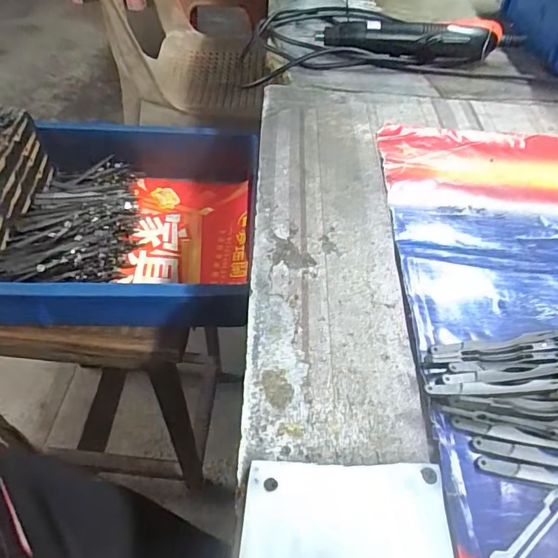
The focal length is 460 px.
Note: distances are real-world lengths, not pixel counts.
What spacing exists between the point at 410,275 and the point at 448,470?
0.132m

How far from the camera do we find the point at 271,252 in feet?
1.056

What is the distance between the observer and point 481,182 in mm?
398

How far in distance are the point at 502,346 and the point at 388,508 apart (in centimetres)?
12.3

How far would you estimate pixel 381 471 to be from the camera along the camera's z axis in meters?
0.222

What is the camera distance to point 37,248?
18.87 inches

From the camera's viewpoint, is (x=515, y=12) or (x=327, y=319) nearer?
(x=327, y=319)

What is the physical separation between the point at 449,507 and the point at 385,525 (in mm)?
33

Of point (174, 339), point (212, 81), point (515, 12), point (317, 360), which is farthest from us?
point (212, 81)

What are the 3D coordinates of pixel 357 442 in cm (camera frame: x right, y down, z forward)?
(4.1, 8.4, 23.7)

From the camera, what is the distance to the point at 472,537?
209 millimetres

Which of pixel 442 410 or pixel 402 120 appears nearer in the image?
pixel 442 410

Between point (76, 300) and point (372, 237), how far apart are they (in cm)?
27.3

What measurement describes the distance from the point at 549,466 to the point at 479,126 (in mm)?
342

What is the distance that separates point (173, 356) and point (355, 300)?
247mm

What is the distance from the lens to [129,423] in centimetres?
88.2

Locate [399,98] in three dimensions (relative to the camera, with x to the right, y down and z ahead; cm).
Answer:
(12.6, -19.0, 48.6)

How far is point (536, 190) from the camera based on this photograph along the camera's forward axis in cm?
39.5

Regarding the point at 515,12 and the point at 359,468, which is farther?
the point at 515,12

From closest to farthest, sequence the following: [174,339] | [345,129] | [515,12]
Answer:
1. [345,129]
2. [174,339]
3. [515,12]

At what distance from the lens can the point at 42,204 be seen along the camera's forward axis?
0.550 m

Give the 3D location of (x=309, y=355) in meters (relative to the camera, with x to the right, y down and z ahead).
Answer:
(0.018, 0.045, 0.269)

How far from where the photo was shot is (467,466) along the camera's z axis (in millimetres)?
231
